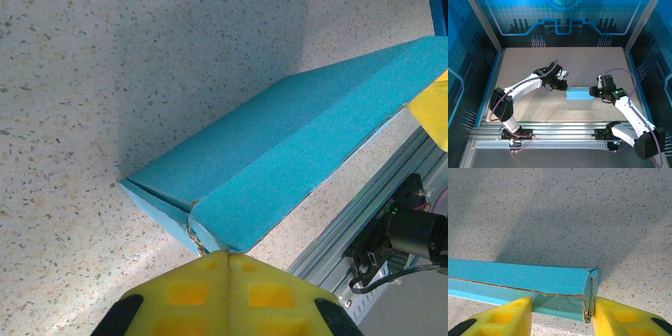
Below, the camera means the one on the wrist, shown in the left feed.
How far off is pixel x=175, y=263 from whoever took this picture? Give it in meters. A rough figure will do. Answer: 0.24 meters.
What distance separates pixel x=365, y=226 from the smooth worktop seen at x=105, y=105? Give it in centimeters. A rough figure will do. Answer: 37 centimeters.
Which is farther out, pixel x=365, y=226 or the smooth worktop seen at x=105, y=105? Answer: Pixel x=365, y=226.
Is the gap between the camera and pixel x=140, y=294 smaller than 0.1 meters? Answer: Yep.
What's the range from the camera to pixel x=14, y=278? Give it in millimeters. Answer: 180 millimeters.
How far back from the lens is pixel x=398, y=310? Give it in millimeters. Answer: 447 millimeters.
